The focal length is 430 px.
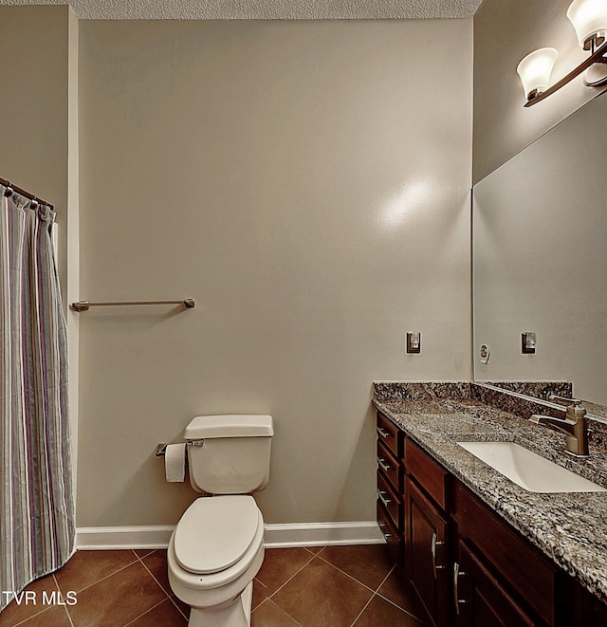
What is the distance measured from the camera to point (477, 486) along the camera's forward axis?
1.12m

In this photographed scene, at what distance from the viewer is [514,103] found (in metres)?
1.94

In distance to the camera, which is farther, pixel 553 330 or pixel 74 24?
pixel 74 24

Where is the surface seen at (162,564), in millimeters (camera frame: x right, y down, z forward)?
(-680, 1213, 2080)

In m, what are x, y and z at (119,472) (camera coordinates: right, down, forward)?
(-0.95, 0.83, 2.24)

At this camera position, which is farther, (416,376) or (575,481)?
(416,376)

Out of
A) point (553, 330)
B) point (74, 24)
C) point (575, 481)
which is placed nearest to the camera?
point (575, 481)

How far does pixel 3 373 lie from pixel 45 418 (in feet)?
1.09

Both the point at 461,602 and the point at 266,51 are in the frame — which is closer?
the point at 461,602

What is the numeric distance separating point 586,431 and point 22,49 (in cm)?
299

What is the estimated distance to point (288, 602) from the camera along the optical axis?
5.93 ft

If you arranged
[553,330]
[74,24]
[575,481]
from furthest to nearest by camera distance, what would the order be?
[74,24], [553,330], [575,481]

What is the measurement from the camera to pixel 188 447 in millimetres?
2041

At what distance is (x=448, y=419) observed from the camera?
1.83 meters

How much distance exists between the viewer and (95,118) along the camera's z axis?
2252 mm

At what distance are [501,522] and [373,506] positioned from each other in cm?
137

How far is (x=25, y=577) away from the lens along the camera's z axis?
1.81 metres

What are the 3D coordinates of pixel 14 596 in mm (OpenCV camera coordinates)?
(-1179, 1154, 1761)

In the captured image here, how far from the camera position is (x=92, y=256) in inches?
88.5

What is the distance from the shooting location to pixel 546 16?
1719 millimetres

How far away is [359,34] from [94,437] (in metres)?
2.54

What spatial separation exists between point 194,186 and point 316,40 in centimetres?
101

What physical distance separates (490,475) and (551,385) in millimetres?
680
